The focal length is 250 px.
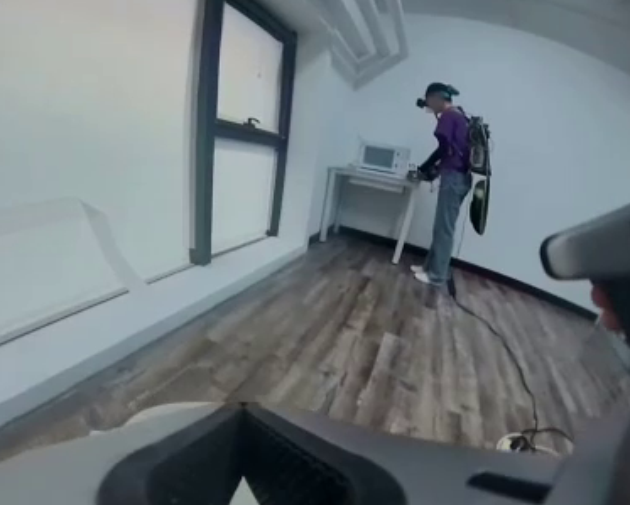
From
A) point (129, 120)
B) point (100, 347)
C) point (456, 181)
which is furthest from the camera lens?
point (456, 181)

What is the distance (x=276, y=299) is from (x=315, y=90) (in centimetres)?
165.5

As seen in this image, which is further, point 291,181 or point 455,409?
point 291,181

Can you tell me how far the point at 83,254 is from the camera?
78.9cm

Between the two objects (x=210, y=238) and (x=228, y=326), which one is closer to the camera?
(x=228, y=326)

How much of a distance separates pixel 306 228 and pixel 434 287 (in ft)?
3.90

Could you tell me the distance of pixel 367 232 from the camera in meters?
3.12

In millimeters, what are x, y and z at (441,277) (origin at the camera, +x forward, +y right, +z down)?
(2205, 1095, 200)

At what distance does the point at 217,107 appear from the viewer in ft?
4.11

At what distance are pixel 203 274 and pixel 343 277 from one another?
3.401 ft

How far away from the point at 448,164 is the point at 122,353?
240.2 cm

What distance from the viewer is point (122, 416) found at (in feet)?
1.73

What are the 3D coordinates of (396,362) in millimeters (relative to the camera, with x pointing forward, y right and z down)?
(1142, 391, 493)

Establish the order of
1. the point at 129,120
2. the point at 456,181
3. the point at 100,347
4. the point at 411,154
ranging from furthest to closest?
the point at 411,154 > the point at 456,181 > the point at 129,120 > the point at 100,347

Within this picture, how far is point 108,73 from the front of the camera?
2.327ft

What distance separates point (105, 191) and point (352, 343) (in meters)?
1.33

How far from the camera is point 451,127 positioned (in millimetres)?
1858

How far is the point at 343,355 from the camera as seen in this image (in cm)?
111.1

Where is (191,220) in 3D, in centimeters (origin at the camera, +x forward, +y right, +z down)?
(137.6, -71.3, -20.3)

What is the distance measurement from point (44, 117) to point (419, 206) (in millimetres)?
3095

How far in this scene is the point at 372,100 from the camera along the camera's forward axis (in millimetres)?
2709

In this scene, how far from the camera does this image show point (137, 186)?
99.2 centimetres

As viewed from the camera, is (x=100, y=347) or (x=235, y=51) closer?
(x=100, y=347)
